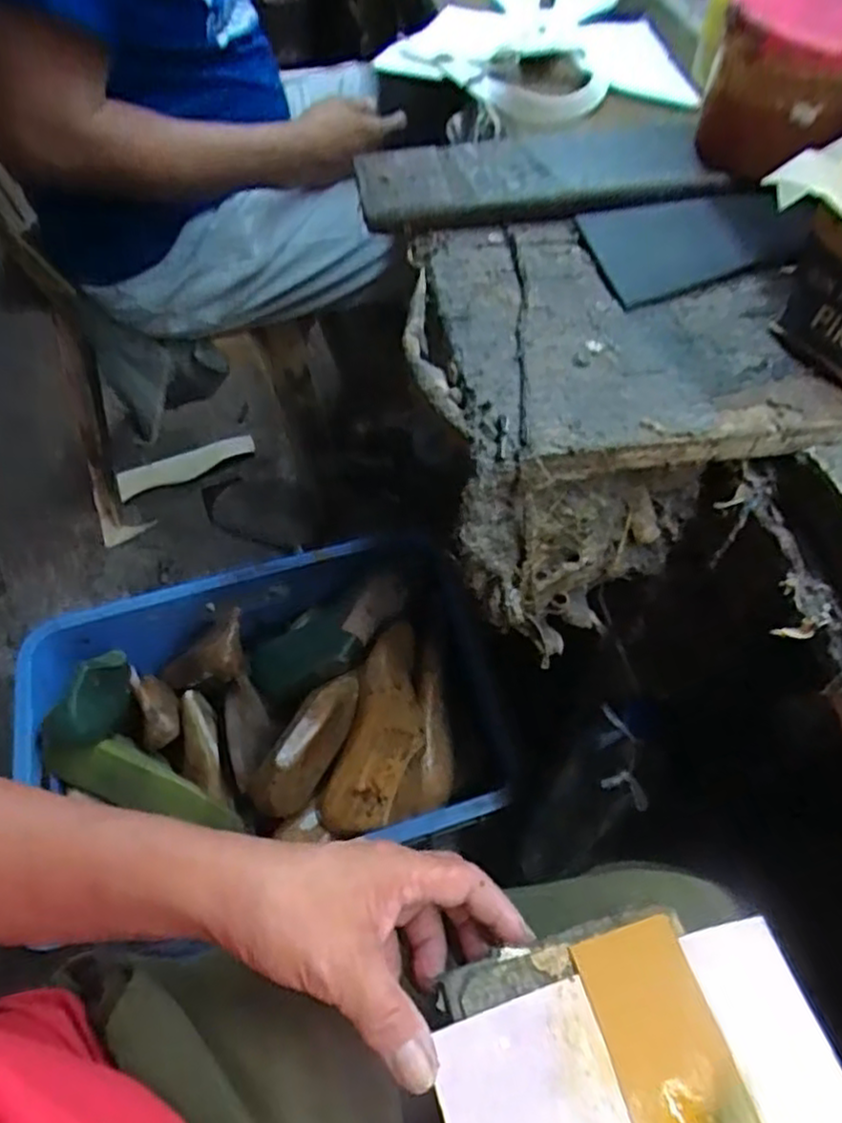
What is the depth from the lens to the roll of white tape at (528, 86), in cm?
60.4
